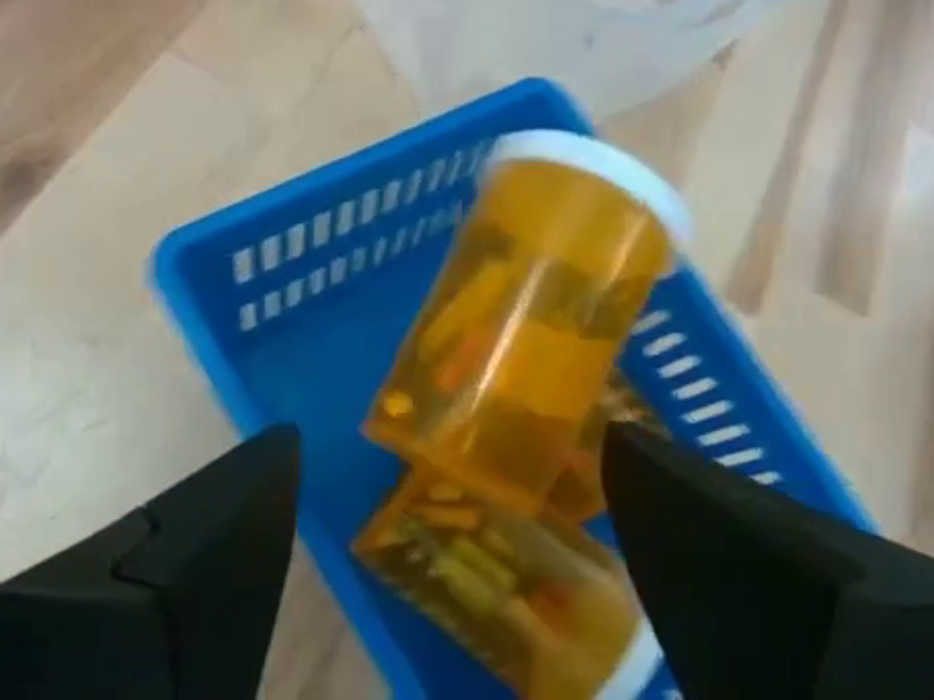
The distance separating the white cap at pixel column 598, row 163 from the fingertips is 2.7 inches.
In the tool frame, the basket at pixel column 243, row 298 is offset from the fingertips by 2.0 inches to the left, 0.3 inches up and 2.6 inches forward.
